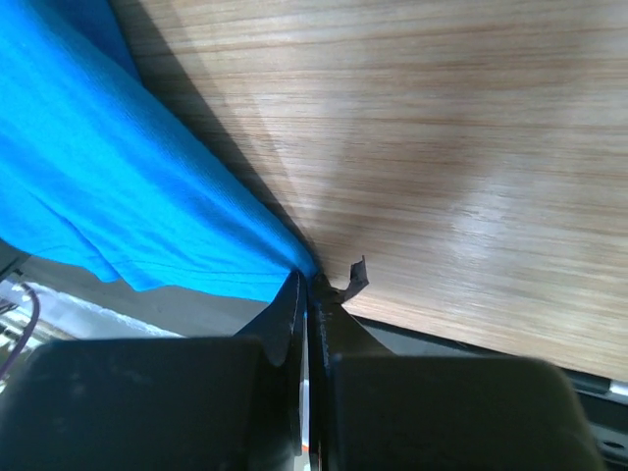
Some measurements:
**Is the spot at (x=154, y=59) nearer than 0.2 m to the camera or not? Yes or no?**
yes

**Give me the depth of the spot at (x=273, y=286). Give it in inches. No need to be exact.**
6 in

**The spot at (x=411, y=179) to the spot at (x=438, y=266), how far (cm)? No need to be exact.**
4 cm

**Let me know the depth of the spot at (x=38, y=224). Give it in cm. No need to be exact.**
21 cm

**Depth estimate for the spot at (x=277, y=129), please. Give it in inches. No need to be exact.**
4 in

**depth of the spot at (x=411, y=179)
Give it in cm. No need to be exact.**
9 cm

